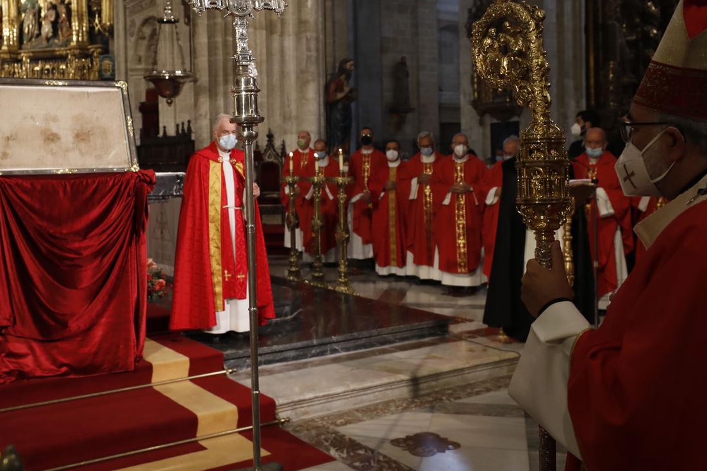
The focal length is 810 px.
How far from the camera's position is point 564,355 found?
1.89 m

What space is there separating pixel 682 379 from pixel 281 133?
10.7m

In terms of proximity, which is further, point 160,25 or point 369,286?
point 160,25

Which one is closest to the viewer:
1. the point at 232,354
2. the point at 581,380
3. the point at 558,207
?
the point at 581,380

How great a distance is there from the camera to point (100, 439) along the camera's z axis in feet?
13.8

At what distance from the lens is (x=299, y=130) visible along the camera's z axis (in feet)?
39.2

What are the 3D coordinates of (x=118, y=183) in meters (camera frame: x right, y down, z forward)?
(-1.47, -0.32, 4.95)

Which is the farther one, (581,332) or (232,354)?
(232,354)

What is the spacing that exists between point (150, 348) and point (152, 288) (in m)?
1.44

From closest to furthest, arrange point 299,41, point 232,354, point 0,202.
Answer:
1. point 0,202
2. point 232,354
3. point 299,41

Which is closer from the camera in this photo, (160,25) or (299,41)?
(299,41)

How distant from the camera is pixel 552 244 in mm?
2506

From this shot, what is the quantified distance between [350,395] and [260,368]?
727 millimetres

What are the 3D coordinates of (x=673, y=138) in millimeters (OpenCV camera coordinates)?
(727, -226, 1900)

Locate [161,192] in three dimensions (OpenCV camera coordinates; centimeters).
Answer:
(-172, -38, 713)

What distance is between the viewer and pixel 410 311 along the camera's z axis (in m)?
7.33

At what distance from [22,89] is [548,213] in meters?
3.71

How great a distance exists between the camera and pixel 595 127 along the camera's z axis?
8302mm

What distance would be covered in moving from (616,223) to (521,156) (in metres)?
5.52

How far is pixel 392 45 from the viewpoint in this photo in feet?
67.8

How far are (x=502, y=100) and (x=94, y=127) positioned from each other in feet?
36.4

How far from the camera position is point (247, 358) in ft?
18.8

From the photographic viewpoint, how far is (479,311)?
27.1 feet
